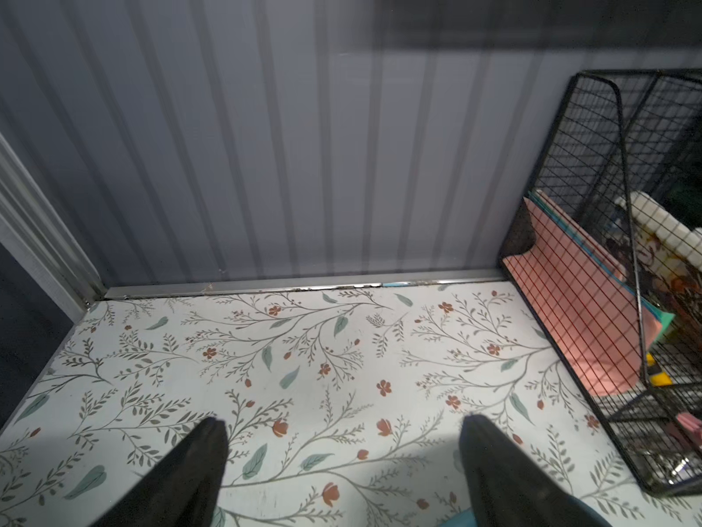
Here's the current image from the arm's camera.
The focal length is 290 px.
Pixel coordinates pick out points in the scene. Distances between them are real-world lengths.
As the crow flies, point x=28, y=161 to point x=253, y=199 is ten inches.
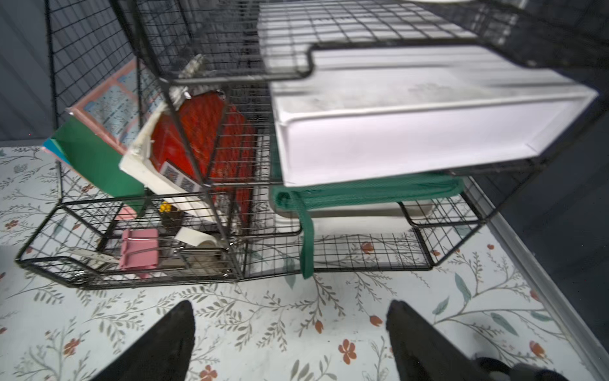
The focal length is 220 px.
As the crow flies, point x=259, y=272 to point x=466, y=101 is nine inches.
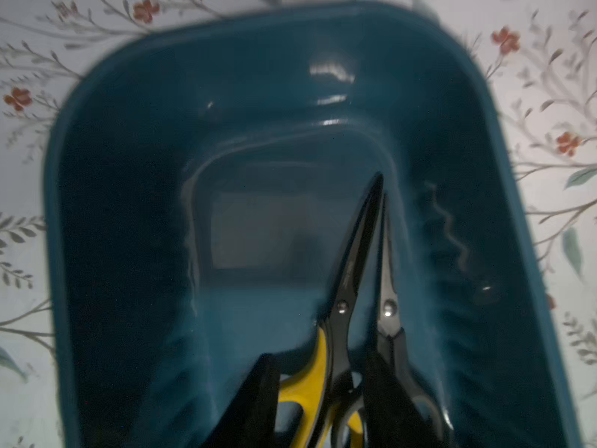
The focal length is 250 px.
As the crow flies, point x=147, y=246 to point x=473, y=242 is six inches.
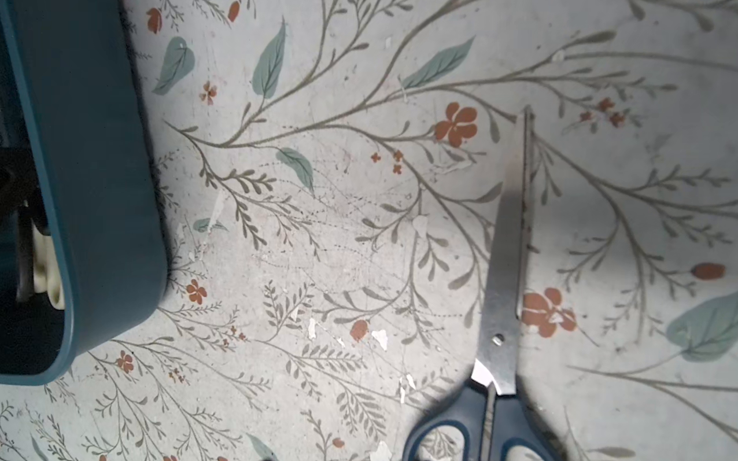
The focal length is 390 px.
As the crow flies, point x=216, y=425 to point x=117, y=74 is eight inches.
